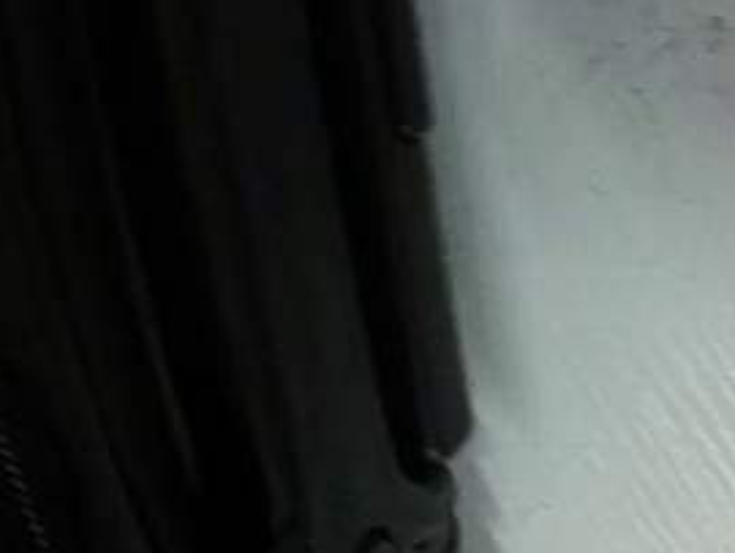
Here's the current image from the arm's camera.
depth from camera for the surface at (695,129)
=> 0.156 meters
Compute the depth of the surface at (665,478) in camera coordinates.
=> 0.185 meters
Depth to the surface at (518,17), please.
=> 0.166 meters
